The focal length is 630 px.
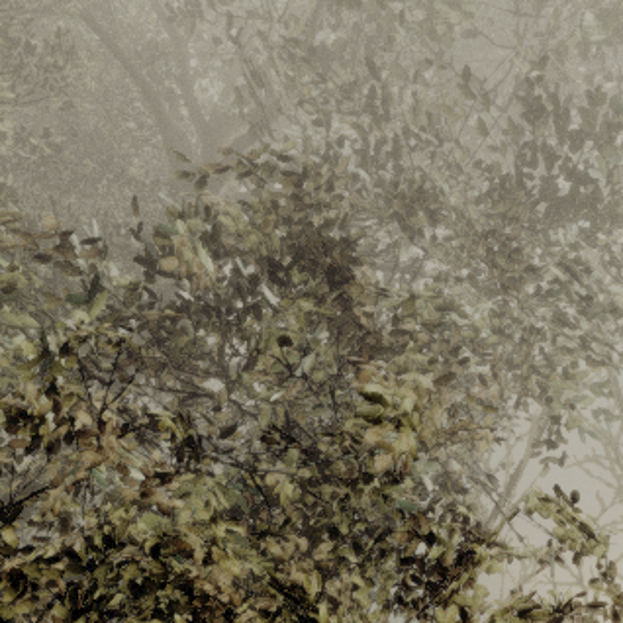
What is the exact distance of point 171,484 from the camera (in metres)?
2.72

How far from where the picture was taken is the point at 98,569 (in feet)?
7.76

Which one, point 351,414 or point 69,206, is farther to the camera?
point 69,206

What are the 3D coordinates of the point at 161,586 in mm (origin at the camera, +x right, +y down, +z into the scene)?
(-594, 1126, 2578)

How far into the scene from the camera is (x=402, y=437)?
1.61 m

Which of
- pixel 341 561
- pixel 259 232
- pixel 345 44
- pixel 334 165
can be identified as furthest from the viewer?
pixel 345 44

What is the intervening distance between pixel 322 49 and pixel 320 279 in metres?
4.75

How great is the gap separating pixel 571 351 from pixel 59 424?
185 inches

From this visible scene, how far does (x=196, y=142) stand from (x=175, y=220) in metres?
8.49

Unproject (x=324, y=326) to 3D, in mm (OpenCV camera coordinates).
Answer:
(121, 126, 4736)

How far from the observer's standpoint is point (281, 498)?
2.73m

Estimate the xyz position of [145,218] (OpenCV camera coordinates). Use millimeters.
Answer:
(-2678, -1500, 11383)

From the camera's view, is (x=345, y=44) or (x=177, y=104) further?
(x=177, y=104)

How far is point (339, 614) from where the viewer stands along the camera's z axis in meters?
1.70

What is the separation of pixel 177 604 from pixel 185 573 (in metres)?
0.13

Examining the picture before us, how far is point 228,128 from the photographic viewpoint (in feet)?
35.9

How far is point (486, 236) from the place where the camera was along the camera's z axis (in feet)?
17.0

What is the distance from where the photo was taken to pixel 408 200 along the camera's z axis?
5825 millimetres

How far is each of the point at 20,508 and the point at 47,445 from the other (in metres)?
0.24

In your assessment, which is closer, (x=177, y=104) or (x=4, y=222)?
(x=4, y=222)

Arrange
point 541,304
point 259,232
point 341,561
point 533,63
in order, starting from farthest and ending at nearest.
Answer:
point 533,63 → point 541,304 → point 259,232 → point 341,561

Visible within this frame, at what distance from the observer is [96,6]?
11.1 m

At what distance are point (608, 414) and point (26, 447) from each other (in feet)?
15.7
